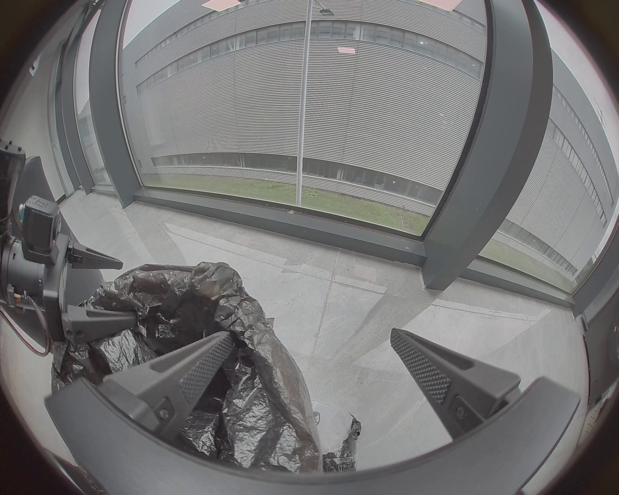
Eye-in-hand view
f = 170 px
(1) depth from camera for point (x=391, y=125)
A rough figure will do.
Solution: roughly 12 in
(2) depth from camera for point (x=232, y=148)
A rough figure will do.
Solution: roughly 18 in
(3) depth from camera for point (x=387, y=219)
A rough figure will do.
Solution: roughly 18 in
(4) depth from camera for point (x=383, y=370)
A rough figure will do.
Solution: roughly 10 in
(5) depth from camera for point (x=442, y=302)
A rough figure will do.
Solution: roughly 14 in
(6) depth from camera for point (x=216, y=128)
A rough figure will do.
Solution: roughly 17 in
